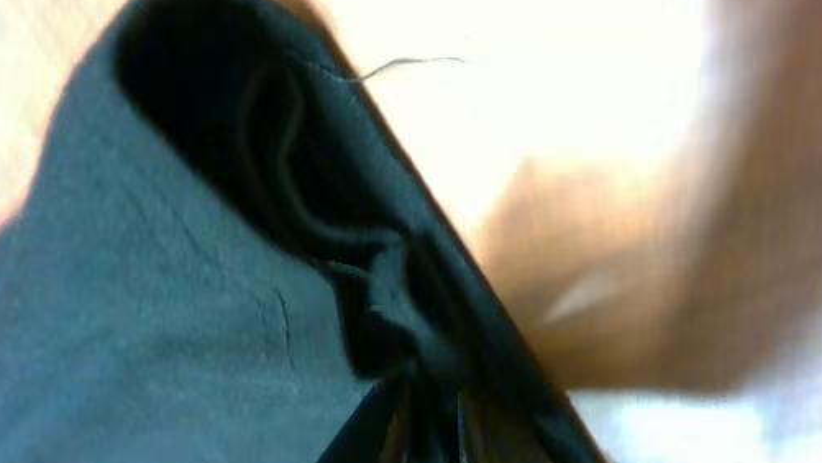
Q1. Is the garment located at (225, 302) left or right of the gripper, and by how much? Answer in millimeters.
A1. 53 millimeters to the left, more or less.

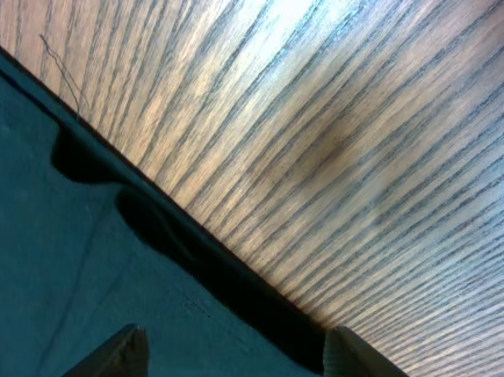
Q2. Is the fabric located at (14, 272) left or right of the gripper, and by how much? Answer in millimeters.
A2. 134 millimeters to the left, more or less.

